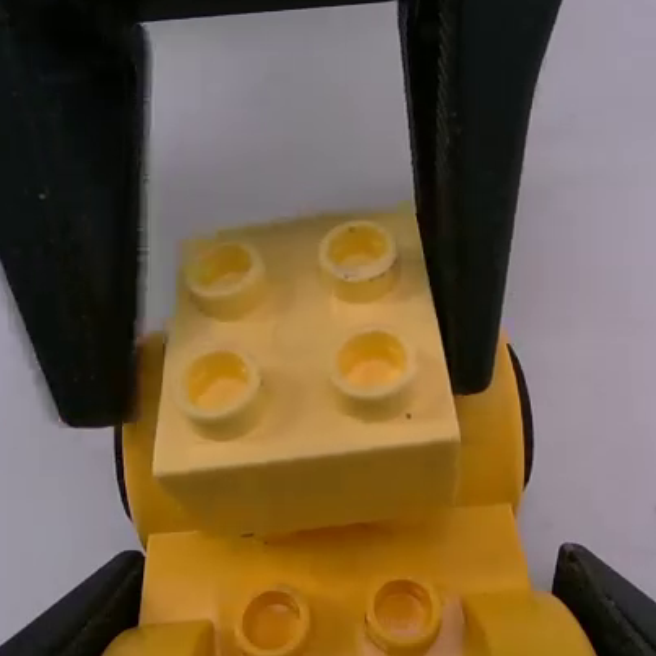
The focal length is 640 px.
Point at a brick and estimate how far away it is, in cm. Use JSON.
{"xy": [305, 362], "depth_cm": 7.4}
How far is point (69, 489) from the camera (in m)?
0.114
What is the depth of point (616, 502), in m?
0.110
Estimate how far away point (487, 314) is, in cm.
7.6
